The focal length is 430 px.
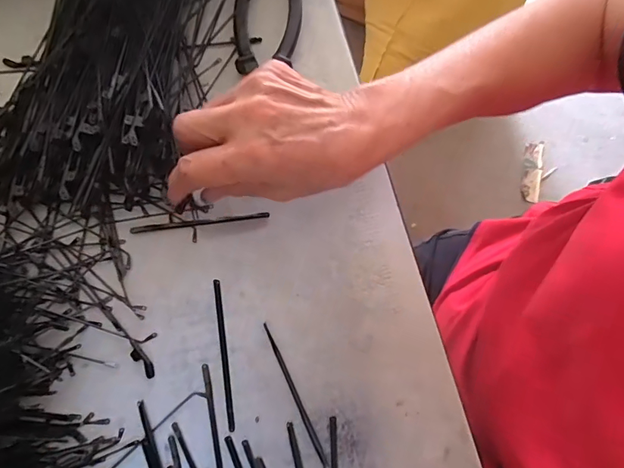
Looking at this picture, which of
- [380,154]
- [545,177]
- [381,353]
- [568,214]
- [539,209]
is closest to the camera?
[380,154]

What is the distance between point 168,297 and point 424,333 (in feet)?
0.590

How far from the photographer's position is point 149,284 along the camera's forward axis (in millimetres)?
303

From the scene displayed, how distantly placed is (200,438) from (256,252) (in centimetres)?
12.7

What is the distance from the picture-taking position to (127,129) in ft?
0.978

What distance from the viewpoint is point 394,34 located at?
1049mm

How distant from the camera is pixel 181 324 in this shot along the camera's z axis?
0.297 m

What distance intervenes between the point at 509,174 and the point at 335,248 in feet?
3.481

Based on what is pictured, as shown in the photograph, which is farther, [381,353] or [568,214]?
[568,214]

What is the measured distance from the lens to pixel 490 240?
1.347 feet

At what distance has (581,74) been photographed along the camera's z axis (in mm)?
308

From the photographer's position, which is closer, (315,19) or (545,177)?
(315,19)

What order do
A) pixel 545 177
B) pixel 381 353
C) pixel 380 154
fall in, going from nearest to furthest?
pixel 380 154 → pixel 381 353 → pixel 545 177

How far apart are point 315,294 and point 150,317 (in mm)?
115

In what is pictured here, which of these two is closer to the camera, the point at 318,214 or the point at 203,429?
the point at 203,429

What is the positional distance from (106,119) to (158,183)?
55 mm

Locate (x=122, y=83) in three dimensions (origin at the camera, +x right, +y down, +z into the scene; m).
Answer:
(-0.137, -0.109, 0.312)

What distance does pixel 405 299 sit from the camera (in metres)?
0.306

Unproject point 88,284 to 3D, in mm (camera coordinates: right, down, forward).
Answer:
(-157, 35, 304)

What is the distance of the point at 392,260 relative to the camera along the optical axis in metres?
0.316

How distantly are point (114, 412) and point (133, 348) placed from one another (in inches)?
1.63

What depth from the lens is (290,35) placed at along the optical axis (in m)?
0.356

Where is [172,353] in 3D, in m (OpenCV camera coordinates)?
(-0.094, 0.081, 0.292)
